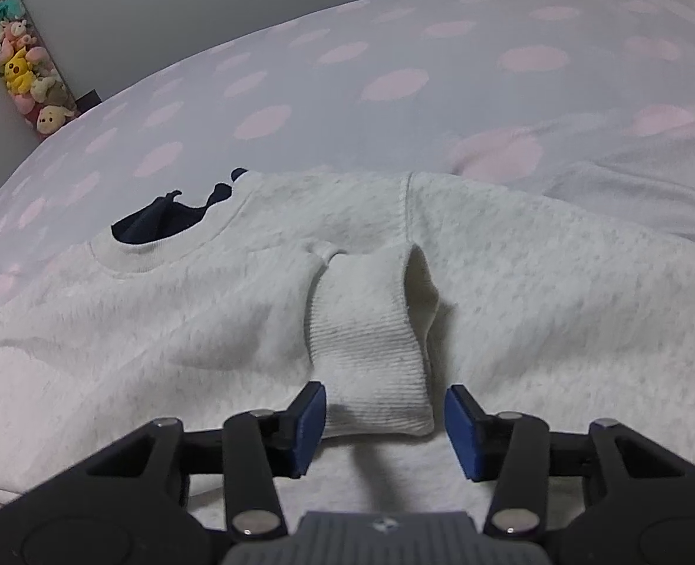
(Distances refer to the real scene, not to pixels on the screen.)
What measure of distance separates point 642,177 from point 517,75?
176mm

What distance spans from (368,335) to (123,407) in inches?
4.50

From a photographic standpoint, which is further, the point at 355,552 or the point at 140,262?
the point at 140,262

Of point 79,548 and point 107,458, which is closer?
point 79,548

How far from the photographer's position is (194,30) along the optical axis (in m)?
1.326

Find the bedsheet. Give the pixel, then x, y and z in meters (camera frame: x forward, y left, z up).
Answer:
(454, 69), at (0.378, -0.100, 0.206)

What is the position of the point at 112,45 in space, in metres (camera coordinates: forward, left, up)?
(1.374, 0.959, 0.932)

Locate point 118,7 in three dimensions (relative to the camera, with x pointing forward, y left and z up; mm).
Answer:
(1254, 897, 1034)

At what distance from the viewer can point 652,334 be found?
150mm

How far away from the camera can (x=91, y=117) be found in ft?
2.685

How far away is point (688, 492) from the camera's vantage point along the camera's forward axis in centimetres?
4.6

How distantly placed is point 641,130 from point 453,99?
0.156m

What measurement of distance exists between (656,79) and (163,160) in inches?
19.93

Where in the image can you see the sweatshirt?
(572, 305)

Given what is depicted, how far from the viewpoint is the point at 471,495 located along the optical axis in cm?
13.7

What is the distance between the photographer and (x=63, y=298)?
11.13 inches

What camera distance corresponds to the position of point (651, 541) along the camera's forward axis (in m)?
0.040

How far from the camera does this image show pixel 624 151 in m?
0.235

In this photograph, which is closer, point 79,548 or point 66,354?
point 79,548
